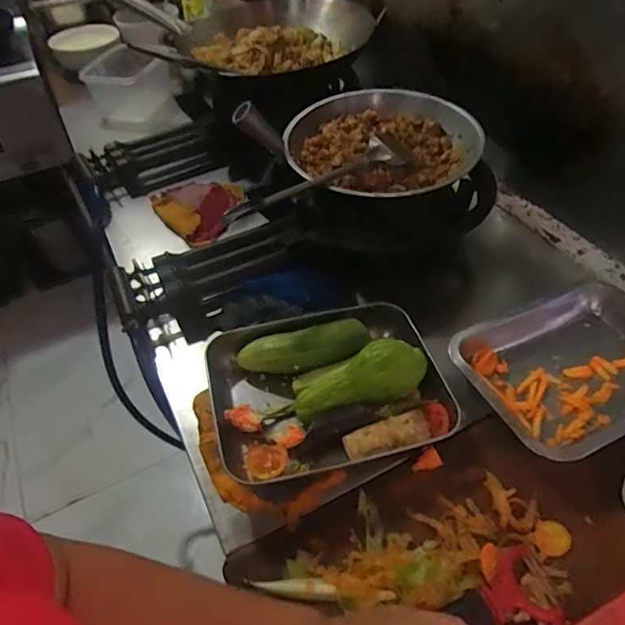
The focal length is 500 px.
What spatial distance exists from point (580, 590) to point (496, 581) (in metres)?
0.082

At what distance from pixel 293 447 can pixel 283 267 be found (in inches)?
10.20

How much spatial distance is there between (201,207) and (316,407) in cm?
51.6

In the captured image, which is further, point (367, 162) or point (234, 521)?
point (367, 162)

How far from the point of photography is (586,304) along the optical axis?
26.54 inches

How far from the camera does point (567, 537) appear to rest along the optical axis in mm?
476

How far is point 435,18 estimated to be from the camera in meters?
0.987

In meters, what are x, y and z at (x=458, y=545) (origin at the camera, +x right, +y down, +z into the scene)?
(0.138, 0.220, 0.481)

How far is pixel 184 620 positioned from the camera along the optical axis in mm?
338

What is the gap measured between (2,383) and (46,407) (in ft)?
0.688

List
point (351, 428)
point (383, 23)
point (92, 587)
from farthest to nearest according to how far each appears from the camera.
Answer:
point (383, 23), point (351, 428), point (92, 587)

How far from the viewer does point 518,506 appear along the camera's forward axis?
50.4 centimetres

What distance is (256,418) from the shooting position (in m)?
0.564

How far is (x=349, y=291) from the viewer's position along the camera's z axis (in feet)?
2.261

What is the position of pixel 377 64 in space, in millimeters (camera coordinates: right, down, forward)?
(135, -518, 1039)

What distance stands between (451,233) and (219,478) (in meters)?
0.424

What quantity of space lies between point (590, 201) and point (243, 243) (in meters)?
0.539

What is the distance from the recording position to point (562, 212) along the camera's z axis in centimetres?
79.2

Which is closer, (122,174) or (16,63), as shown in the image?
(122,174)

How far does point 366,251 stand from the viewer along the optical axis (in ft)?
2.188

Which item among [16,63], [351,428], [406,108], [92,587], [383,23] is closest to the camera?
[92,587]

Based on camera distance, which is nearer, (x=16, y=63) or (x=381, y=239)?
(x=381, y=239)

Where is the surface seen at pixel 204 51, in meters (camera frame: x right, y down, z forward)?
(-0.243, -0.585, 1.115)
